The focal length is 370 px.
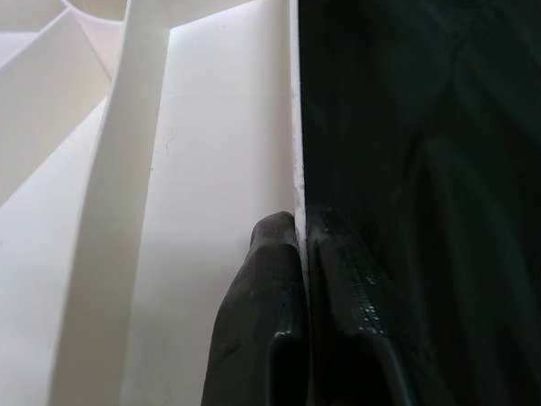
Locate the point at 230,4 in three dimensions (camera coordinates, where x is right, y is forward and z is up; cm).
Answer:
(-2.1, 18.8, 10.2)

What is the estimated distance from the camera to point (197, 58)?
17.7cm

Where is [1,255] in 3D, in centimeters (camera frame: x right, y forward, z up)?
(-10.4, 14.0, -2.0)

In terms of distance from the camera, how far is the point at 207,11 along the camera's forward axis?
0.619ft

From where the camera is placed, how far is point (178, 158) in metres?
0.150

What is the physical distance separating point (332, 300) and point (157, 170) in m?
0.106

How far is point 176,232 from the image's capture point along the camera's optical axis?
0.132 metres

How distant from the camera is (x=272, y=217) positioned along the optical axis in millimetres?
90

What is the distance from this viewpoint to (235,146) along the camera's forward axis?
0.149 metres

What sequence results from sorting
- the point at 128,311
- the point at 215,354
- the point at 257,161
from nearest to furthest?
the point at 215,354 < the point at 128,311 < the point at 257,161

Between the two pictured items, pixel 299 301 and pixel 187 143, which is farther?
pixel 187 143

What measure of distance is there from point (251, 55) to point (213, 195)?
0.075 meters

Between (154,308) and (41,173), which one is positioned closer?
(154,308)

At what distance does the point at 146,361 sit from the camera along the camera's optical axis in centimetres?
10.7

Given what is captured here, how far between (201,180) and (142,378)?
0.071 metres

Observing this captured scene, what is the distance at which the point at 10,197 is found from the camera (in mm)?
152

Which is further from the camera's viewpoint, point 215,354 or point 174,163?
point 174,163

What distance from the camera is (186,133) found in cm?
15.6

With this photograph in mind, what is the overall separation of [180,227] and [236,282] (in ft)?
0.230

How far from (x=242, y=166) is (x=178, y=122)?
0.039 metres

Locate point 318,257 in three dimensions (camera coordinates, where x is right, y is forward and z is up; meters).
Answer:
(0.009, 0.072, -0.011)

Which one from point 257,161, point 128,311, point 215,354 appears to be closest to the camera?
point 215,354
